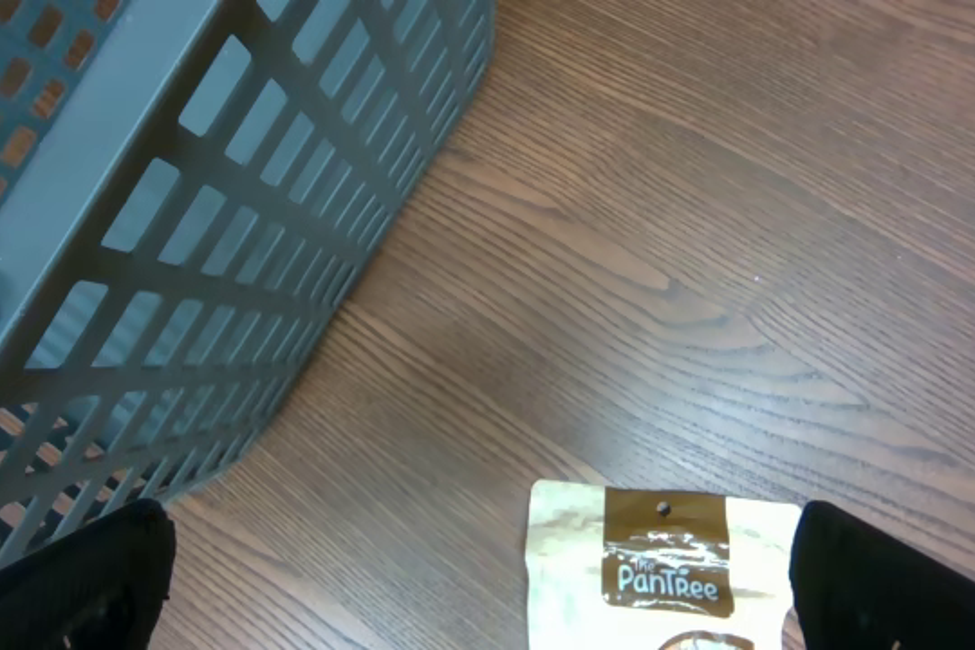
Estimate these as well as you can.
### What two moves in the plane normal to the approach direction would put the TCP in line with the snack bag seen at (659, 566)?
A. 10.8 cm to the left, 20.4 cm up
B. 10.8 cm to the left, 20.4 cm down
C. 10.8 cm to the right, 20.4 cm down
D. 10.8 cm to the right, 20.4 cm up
C. 10.8 cm to the right, 20.4 cm down

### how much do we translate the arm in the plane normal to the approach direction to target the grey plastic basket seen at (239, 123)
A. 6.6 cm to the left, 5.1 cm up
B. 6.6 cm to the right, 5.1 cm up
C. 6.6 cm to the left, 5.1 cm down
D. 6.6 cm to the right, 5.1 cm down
A. 6.6 cm to the left, 5.1 cm up

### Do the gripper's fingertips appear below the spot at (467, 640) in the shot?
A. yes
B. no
B. no

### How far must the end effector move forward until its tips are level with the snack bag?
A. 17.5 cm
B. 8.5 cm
A. 17.5 cm

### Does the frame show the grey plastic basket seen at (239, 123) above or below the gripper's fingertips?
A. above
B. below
A. above

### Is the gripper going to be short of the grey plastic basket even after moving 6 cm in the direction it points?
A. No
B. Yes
B. Yes

